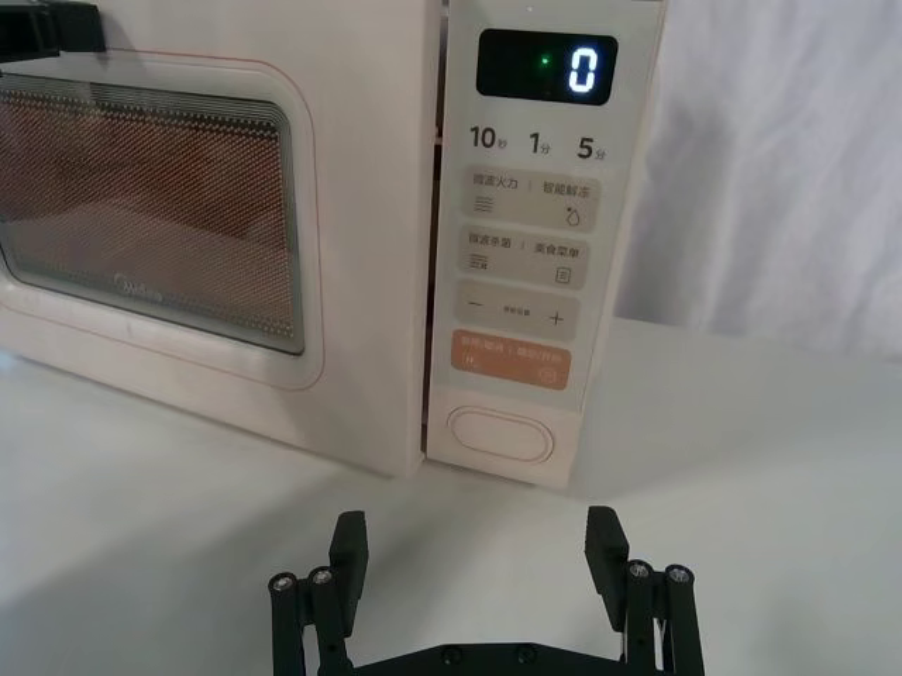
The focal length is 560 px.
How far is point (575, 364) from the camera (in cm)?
26.6
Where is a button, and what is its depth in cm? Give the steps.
Pixel: (486, 430)
Edges: (449, 421), (553, 447)
Apparent size = √((553 − 449)² + (447 − 421)²) = 107 px
Physical size ≈ 5.7 cm
Depth = focal length × physical size ÷ apparent size = 560 × 5.7 ÷ 107 = 29.8 cm
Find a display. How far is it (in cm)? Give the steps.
Pixel: (524, 64)
Edges: (478, 61), (614, 72)
Apparent size = √((614 − 478)² + (72 − 61)²) = 136 px
Physical size ≈ 5.3 cm
Depth = focal length × physical size ÷ apparent size = 560 × 5.3 ÷ 136 = 21.8 cm
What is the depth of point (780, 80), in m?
0.500
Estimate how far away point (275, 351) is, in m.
0.301
